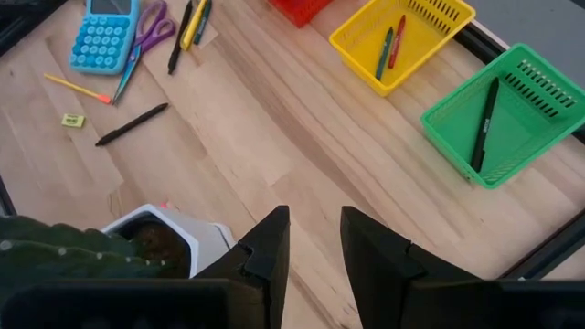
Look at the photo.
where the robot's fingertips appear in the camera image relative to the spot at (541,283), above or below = above
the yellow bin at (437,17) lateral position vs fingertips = 196 millimetres right
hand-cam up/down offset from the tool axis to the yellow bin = 106 millimetres up
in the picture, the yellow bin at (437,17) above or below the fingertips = above
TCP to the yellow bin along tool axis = 366 millimetres
